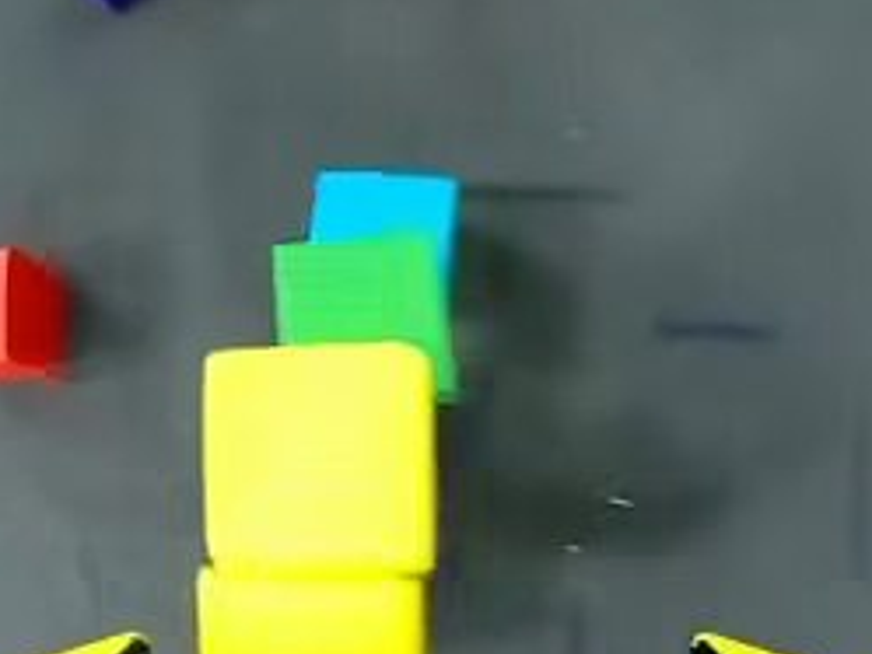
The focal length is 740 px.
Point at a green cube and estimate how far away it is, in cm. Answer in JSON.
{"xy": [365, 288], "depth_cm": 12.7}
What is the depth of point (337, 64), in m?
0.194
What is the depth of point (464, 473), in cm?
18.3
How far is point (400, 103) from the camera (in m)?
0.192
